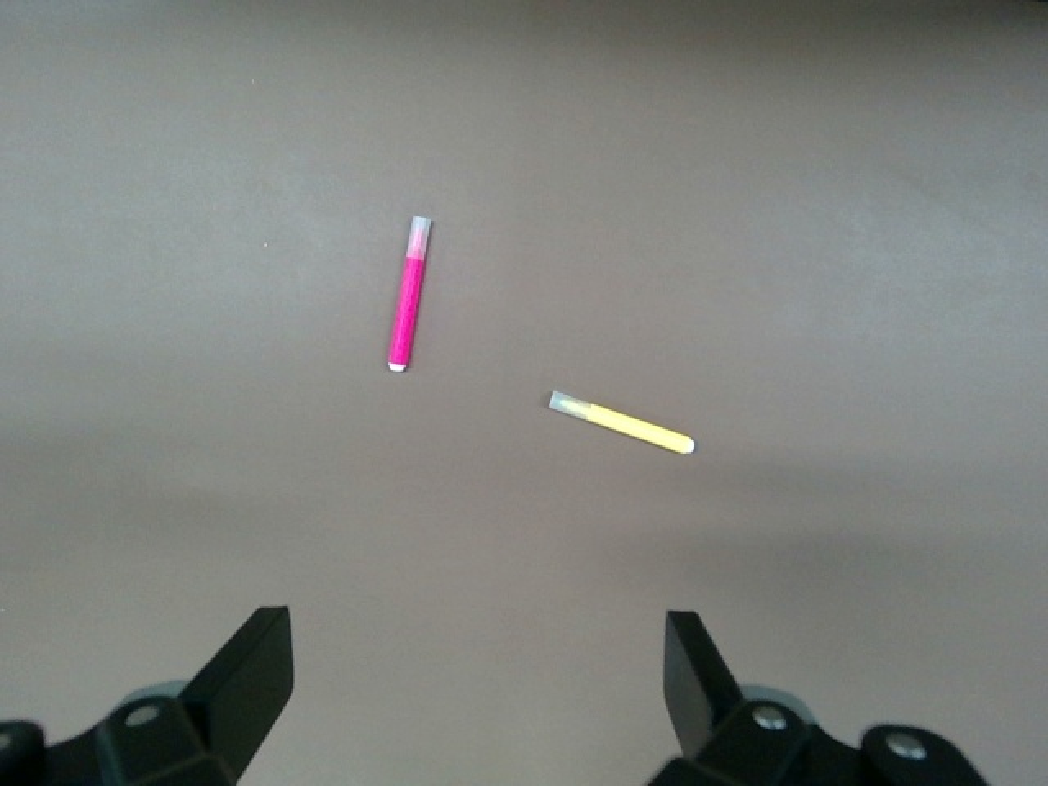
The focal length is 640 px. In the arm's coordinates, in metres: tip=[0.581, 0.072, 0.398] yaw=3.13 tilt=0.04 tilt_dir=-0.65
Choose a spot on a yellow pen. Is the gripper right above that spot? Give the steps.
Yellow pen: at (623, 424)
Where the gripper would land: (526, 420)
Offset right in the image ≈ 0.085 m
Offset up in the image ≈ -0.004 m
Image right, in the arm's axes = (cos(yaw), sin(yaw)) = (cos(3.13), sin(3.13)) = (-1.000, 0.012)
Image up, in the arm's axes = (-sin(yaw), cos(yaw)) = (-0.012, -1.000)
Move = offset right × image right + offset up × image up = 0.085 × (-1.000, 0.012) + (-0.004) × (-0.012, -1.000) = (-0.085, 0.005) m
Goal = tip + move = (0.581, 0.072) + (-0.085, 0.005) = (0.496, 0.077) m
Length of the move = √((-0.085)² + 0.005²) = 0.085 m
Lined up (within 0.02 m)? 0.085 ≥ 0.02, so no
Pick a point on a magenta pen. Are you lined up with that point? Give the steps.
Magenta pen: at (406, 295)
Where the gripper would land: (526, 420)
Offset right in the image ≈ -0.102 m
Offset up in the image ≈ 0.111 m
Image right, in the arm's axes = (cos(yaw), sin(yaw)) = (cos(3.13), sin(3.13)) = (-1.000, 0.012)
Image up, in the arm's axes = (-sin(yaw), cos(yaw)) = (-0.012, -1.000)
Move = offset right × image right + offset up × image up = -0.102 × (-1.000, 0.012) + 0.111 × (-0.012, -1.000) = (0.101, -0.112) m
Goal = tip + move = (0.581, 0.072) + (0.101, -0.112) = (0.682, -0.040) m
Length of the move = √(0.101² + (-0.112)²) = 0.151 m
Lined up (within 0.02 m)? 0.151 ≥ 0.02, so no
